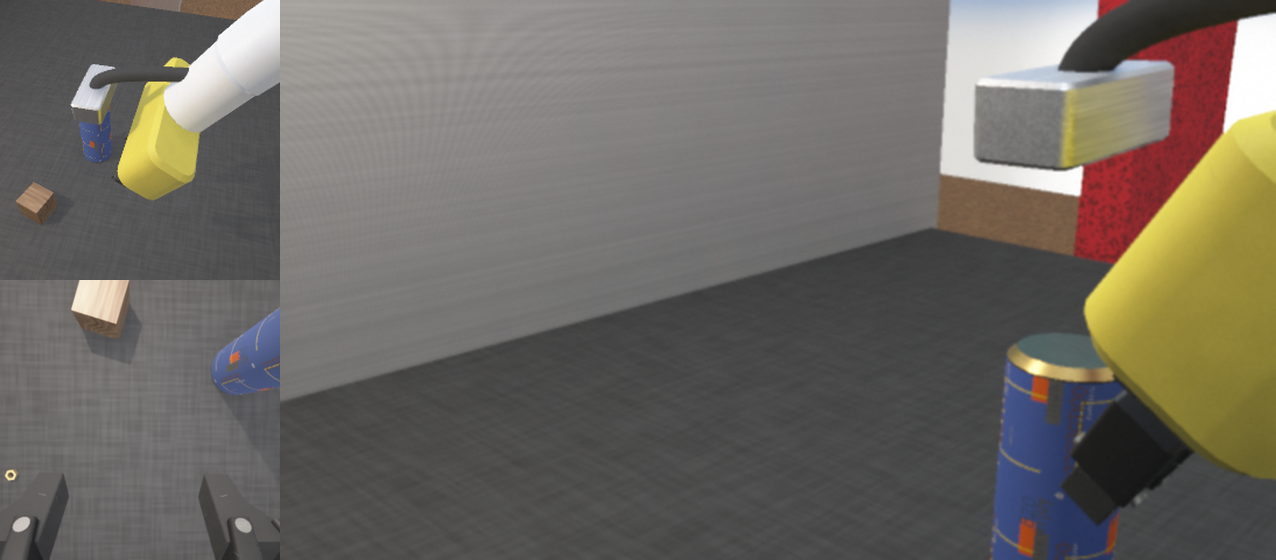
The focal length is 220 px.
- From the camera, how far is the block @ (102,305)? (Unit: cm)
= 19
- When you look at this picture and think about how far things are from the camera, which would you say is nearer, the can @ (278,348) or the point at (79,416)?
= can @ (278,348)
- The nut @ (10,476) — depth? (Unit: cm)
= 23
